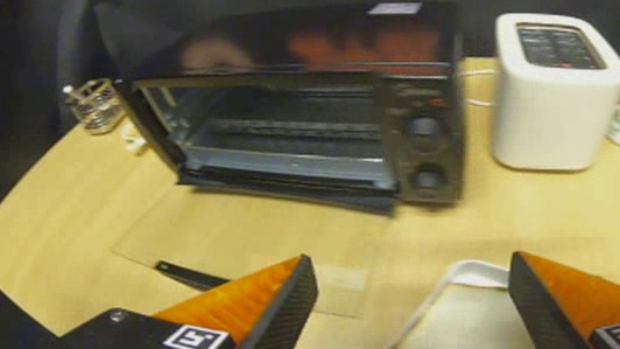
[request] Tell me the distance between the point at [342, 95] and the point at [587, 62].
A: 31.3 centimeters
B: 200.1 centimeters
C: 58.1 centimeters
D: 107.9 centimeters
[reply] A: 31.3 centimeters
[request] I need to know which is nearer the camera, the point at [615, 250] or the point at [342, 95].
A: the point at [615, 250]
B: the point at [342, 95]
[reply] A: the point at [615, 250]
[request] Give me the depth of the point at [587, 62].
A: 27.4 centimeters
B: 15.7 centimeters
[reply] A: 27.4 centimeters
